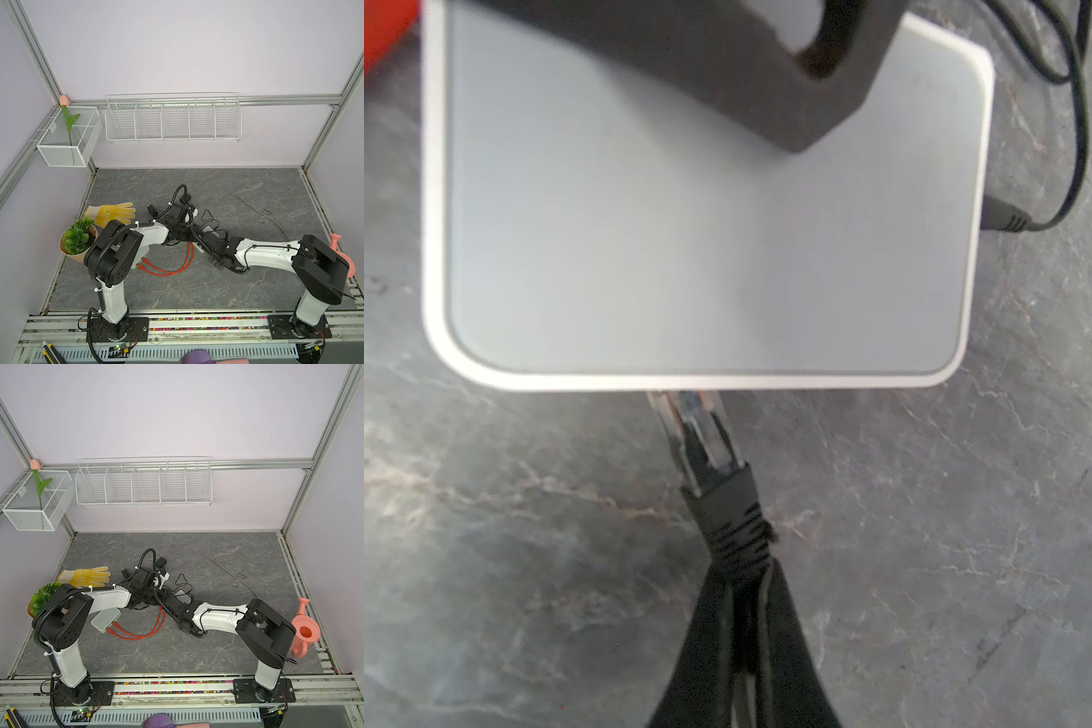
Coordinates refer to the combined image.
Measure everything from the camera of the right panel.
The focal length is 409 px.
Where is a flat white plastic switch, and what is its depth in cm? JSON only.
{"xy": [705, 220], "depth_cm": 7.1}
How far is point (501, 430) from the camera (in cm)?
8.1
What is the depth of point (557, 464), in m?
0.085
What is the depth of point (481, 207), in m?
0.058
